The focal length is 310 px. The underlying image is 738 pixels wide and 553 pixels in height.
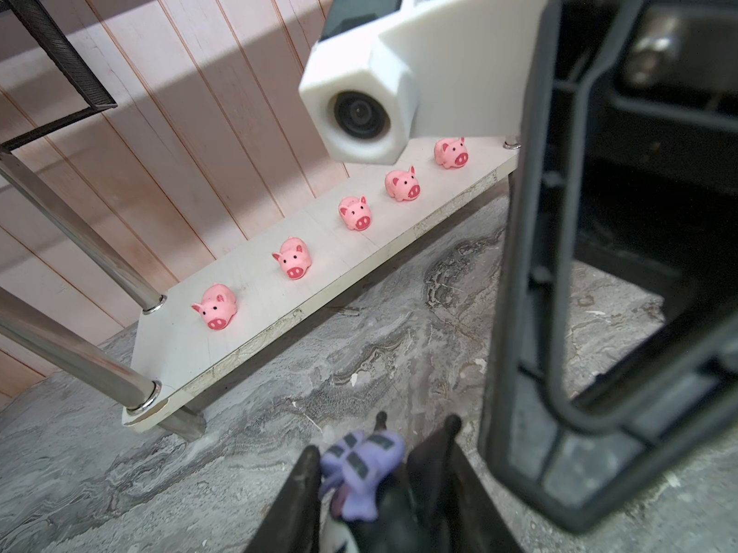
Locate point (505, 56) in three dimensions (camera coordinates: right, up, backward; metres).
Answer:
(0.035, 0.053, -0.079)

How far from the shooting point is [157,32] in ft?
1.42

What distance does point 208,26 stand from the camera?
1.480 feet

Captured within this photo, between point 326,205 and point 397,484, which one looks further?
point 326,205

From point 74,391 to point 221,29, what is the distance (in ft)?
1.73

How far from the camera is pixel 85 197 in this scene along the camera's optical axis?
1.554 ft

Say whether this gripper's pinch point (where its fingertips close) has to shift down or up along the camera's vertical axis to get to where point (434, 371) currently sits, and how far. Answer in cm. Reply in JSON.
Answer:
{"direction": "down", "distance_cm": 2.4}

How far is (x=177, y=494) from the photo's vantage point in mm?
276

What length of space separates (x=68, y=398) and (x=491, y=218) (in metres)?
0.62

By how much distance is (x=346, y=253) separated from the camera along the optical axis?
32.1cm

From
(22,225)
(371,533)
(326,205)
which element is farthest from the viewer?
(22,225)

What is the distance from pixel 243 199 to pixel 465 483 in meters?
0.57

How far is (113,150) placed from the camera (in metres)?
0.47

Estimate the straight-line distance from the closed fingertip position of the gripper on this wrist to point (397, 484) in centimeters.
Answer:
1.9

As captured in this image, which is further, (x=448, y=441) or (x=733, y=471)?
(x=733, y=471)

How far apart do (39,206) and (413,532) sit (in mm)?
426

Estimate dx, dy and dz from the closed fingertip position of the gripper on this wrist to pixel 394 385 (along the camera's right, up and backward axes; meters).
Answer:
(0.017, -0.037, -0.174)

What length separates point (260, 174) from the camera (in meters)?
0.55

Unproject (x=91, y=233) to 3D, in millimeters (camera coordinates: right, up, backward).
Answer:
(-294, 43, -349)

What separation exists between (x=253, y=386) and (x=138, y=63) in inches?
17.03

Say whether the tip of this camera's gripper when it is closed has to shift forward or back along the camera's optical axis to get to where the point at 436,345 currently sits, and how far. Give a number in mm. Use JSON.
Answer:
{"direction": "forward", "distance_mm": 186}

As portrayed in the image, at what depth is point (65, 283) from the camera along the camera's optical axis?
1.648ft

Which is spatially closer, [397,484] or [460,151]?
[397,484]

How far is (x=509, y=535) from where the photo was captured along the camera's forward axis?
5.6cm

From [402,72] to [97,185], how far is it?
56.2 centimetres

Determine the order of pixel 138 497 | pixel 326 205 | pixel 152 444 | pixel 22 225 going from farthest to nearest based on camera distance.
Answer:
pixel 22 225 > pixel 326 205 > pixel 152 444 > pixel 138 497

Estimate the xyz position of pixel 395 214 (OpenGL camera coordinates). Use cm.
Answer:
(3.0, 6.3, -33.8)
